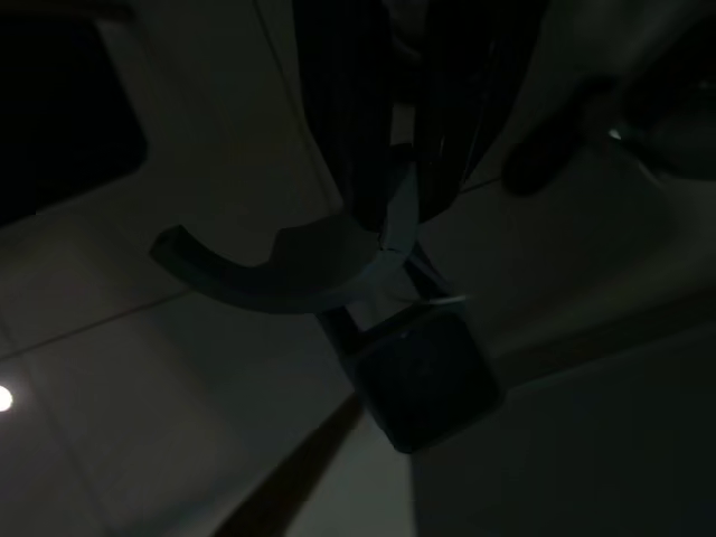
Please tell me the depth of pixel (75, 453) as seen from the camera. [centimetres]
Answer:
83.6cm
Would you say pixel (288, 109) is behind pixel (49, 408), depth-wise, from the camera's view?
Answer:
no
Check if pixel (422, 191) is closer to camera than pixel (95, 328).
Answer:
yes
I'm checking: pixel (67, 431) further than 110cm from the camera?
Answer:
no
distance from camera to pixel (469, 163)? [centimetres]
Answer:
8.2cm
I'd like to know the distance between pixel (49, 408) and pixel (95, 328). [centimetres]
Answer:
18.7cm
